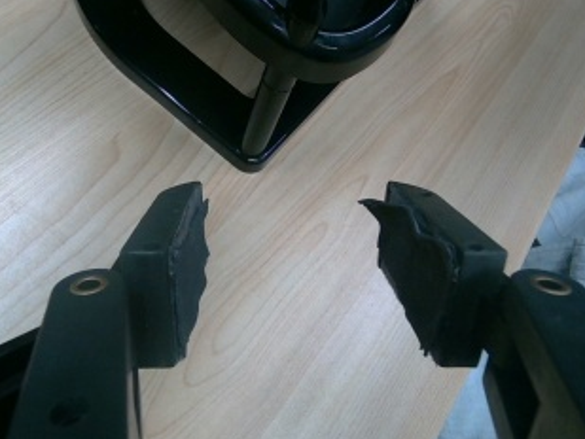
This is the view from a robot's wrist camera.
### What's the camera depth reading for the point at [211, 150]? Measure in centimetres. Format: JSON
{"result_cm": 25.9}

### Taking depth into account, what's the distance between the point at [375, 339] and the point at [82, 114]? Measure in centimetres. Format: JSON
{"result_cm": 22.3}

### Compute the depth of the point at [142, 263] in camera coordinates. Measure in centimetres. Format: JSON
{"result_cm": 7.7}

